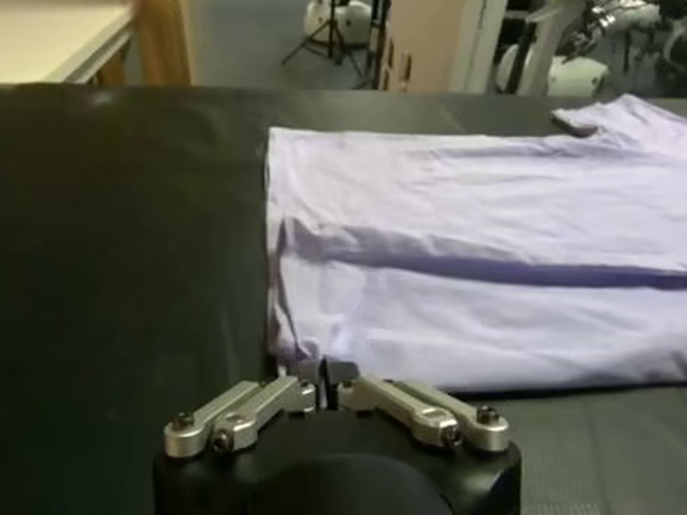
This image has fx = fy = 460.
<question>Quick one: the spot at pixel <252, 233> nearer the lens than the spot at pixel <311, 98>? Answer yes or no.</question>
<answer>yes</answer>
<question>Distance from camera to the spot at pixel <153, 413>: does it exceed 500mm? Answer yes or no.</question>
<answer>no</answer>
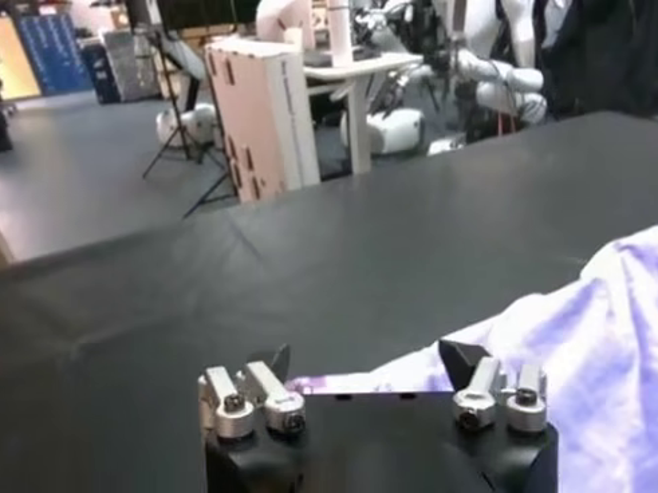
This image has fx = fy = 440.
<question>Quick one: the spot at pixel <516, 145> nearer the lens than the spot at pixel <578, 248>? Answer yes or no.</question>
<answer>no</answer>
<question>Distance from camera to the spot at pixel <227, 425>: does it exceed 65mm? Answer yes or no.</question>
<answer>yes</answer>
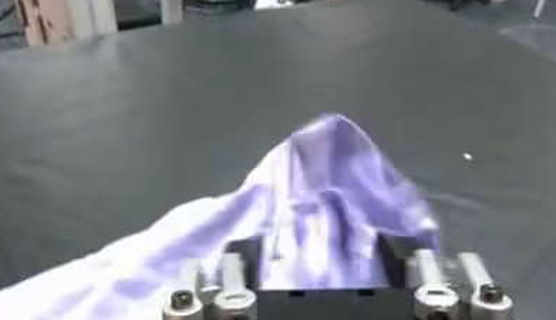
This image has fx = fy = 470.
<question>Quick one: the spot at pixel <397, 158> nearer the lens than the spot at pixel <76, 191>? Answer yes or no.</question>
<answer>no</answer>
<question>Distance from camera to the spot at pixel <68, 137>: does it exceed 1000mm? Answer yes or no.</question>
<answer>no</answer>
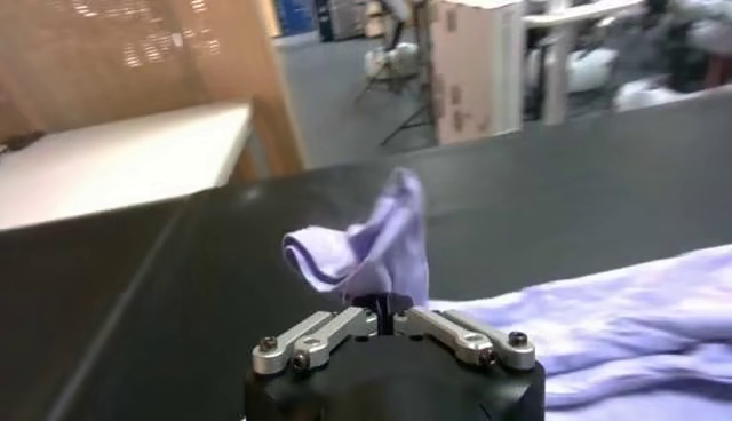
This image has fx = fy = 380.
<question>Quick one: the spot at pixel <299, 312> nearer the lens than the spot at pixel <240, 371>? Answer yes or no.</question>
<answer>no</answer>
<question>Distance from camera to the spot at pixel <245, 362>: does it exceed 200mm? Answer yes or no.</question>
<answer>yes</answer>
